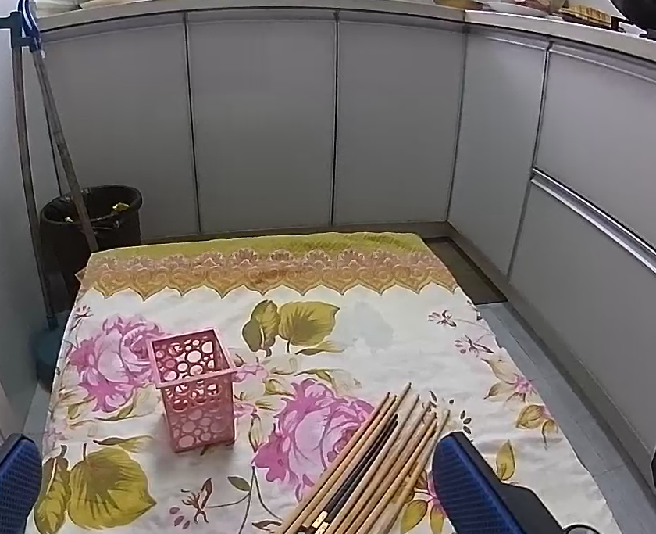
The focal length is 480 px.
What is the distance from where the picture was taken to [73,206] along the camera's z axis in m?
1.136

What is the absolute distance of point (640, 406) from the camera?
79.8cm

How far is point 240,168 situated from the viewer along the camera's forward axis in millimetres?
1337

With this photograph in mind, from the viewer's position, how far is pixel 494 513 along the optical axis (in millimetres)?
85

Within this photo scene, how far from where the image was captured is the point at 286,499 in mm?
422

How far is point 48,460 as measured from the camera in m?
0.424

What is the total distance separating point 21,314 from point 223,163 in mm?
692

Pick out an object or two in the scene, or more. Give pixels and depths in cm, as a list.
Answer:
- pink perforated holder (195, 391): 43.0 cm

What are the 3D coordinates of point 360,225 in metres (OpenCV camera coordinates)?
(0.105, -0.132, 1.537)

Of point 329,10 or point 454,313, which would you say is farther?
point 329,10

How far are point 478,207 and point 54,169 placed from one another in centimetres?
123.6

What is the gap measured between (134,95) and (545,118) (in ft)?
3.419

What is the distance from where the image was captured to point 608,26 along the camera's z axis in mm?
1038

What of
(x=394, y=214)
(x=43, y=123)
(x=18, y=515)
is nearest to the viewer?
(x=18, y=515)

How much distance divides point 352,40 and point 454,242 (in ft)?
2.492

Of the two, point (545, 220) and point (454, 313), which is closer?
point (454, 313)

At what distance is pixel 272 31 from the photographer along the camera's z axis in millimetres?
1176

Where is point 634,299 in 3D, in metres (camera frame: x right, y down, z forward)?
(0.622, 0.048, 0.826)
